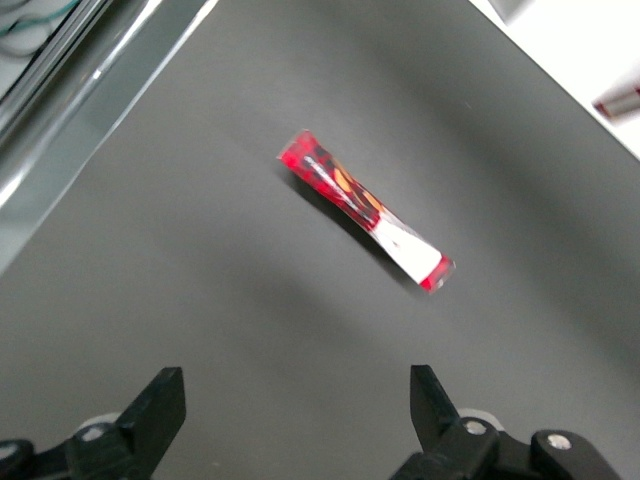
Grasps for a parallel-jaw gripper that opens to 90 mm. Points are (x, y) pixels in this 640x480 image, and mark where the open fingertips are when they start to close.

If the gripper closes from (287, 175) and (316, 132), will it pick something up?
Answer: No

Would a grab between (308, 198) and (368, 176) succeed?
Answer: Yes

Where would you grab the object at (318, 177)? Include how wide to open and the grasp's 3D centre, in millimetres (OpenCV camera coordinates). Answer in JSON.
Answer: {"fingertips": [[350, 230], [384, 192]], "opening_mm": 55, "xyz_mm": [48, -36, 421]}

